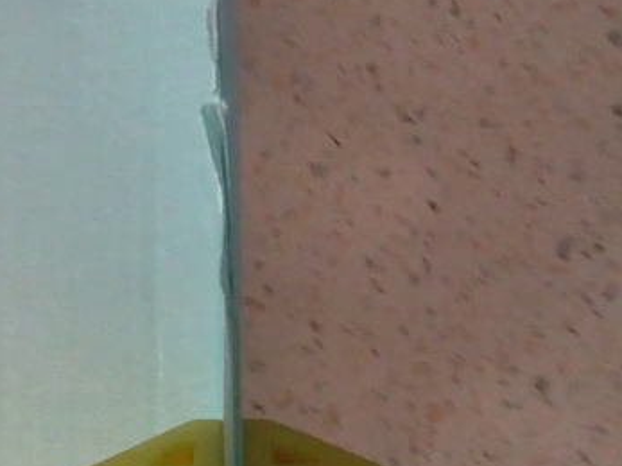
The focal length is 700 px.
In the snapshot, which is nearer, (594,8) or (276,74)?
(276,74)

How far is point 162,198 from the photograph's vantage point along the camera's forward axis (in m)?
0.136

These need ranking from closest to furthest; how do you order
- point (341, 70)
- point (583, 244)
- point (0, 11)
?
point (0, 11) → point (341, 70) → point (583, 244)

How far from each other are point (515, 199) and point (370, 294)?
0.136 ft

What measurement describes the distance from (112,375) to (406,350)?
0.063m

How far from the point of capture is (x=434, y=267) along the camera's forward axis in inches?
6.28

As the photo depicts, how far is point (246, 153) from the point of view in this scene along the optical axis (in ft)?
0.475

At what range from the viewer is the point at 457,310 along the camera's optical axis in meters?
0.162

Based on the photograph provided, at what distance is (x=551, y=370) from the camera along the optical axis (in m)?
0.170

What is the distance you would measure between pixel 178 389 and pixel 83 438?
0.066 ft

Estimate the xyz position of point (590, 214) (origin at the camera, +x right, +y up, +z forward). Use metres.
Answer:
(0.065, 0.005, 0.173)

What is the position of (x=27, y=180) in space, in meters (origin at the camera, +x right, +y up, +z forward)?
(-0.054, 0.010, 0.129)

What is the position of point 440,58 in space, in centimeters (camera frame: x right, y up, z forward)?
(2.9, 3.9, 16.0)

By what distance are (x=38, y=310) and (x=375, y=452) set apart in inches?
3.03

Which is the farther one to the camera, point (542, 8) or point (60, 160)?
point (542, 8)

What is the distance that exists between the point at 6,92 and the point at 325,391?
89mm

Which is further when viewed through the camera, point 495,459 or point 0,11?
point 495,459

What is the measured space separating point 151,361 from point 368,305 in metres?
0.048

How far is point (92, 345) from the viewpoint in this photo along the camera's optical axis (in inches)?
5.22

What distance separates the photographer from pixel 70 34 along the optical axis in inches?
5.15

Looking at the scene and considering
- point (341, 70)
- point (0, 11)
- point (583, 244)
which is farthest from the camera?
point (583, 244)

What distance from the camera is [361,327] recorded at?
154 millimetres

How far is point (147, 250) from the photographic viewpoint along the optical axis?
13.6 centimetres
